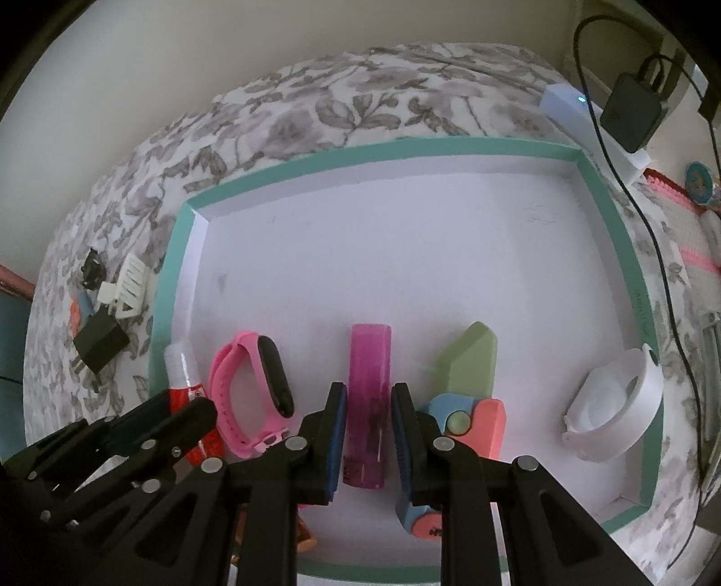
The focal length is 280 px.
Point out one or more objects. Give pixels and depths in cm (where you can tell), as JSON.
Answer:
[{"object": "white band", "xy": [618, 402]}, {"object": "white cap", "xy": [184, 366], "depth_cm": 12.8}, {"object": "black adapter", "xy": [632, 112]}, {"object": "magenta lighter", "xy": [369, 361], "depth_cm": 12.5}]

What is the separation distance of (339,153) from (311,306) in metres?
0.095

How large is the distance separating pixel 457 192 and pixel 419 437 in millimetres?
144

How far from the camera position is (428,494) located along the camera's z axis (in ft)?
0.200

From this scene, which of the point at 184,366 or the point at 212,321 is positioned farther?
the point at 212,321

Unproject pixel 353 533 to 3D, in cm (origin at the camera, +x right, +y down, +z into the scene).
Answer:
(-0.5, 12.6, 10.6)

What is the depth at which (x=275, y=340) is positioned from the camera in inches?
5.98

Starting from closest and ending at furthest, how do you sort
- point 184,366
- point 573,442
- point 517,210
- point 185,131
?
point 573,442 → point 184,366 → point 517,210 → point 185,131

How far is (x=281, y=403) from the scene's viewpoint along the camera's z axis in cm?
12.3

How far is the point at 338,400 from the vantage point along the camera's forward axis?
0.336 ft

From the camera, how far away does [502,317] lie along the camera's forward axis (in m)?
0.131

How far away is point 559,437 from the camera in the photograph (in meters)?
0.102

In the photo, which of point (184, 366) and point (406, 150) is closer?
point (184, 366)

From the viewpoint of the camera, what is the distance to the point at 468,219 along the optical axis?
0.154 meters

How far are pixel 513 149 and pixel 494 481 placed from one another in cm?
18.0

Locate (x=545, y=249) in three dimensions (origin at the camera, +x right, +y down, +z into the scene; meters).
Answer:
(0.109, -0.028, 0.138)

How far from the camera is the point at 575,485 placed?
3.50 inches

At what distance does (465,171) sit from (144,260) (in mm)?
289
